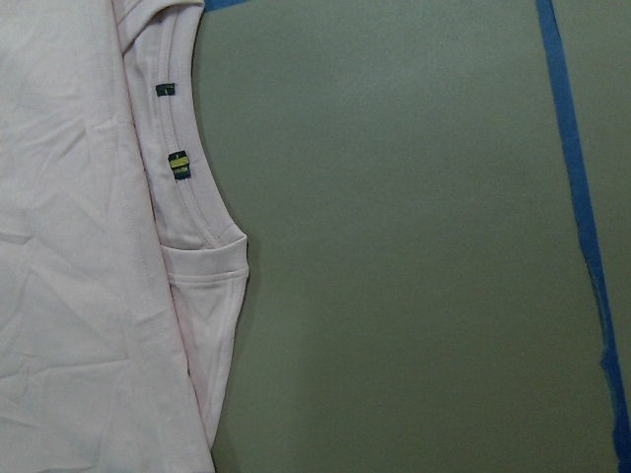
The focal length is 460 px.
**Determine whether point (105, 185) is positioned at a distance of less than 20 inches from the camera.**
yes

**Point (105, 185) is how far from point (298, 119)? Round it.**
They're about 5 inches apart.

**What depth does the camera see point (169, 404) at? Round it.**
Point (169, 404) sits about 11 inches away.

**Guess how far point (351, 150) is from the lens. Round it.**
That's 11 inches.

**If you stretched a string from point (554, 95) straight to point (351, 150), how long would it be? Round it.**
roughly 5 inches

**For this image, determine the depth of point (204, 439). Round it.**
Roughly 11 inches from the viewpoint.

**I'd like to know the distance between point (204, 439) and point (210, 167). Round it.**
They're about 7 inches apart.

